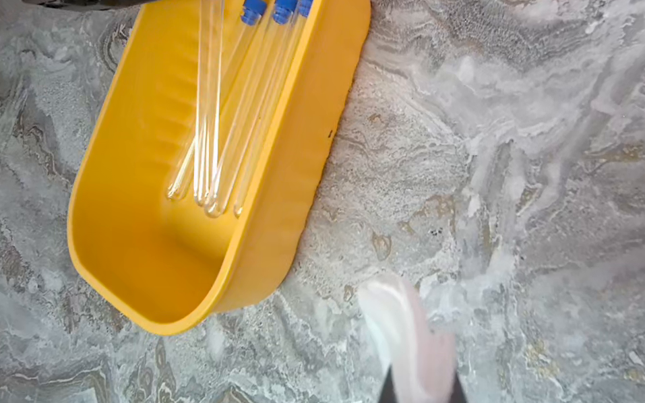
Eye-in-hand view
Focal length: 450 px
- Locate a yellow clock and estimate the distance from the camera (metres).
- I can't answer that: there isn't a yellow clock in the photo.
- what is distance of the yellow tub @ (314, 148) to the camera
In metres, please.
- 0.282 metres
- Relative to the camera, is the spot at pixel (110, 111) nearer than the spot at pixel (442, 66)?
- no
